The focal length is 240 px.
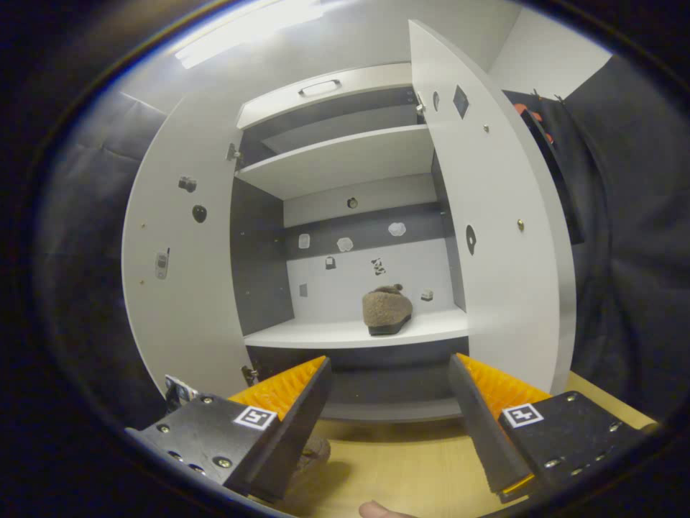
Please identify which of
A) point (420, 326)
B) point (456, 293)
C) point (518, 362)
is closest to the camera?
point (518, 362)

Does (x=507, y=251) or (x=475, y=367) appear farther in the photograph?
(x=507, y=251)

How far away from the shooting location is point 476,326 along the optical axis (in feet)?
0.944

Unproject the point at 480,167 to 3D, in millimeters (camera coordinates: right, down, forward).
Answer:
(131, -107, 186)

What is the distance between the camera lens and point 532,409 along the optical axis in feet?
0.159

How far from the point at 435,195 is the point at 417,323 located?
1.393 ft

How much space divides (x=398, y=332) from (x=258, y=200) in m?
0.545

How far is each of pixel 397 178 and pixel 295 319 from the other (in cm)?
59.3

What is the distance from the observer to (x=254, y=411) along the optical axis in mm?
71

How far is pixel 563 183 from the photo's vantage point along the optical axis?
21.32 inches

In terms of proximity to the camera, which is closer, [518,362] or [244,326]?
[518,362]

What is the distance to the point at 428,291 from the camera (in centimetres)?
61.5

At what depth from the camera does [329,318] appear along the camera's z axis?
2.256 feet

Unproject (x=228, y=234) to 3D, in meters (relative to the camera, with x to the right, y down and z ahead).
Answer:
(-0.272, -0.065, 0.486)

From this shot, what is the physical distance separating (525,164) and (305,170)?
552mm

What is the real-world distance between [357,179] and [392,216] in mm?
167

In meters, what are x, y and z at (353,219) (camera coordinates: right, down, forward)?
(0.023, -0.135, 0.695)

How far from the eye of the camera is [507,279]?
0.169 metres

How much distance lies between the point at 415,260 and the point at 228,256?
489mm

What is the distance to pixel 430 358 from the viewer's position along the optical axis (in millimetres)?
577

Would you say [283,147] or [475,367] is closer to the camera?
[475,367]

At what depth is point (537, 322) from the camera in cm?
11.7

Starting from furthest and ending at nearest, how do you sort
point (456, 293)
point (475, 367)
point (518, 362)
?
point (456, 293)
point (518, 362)
point (475, 367)
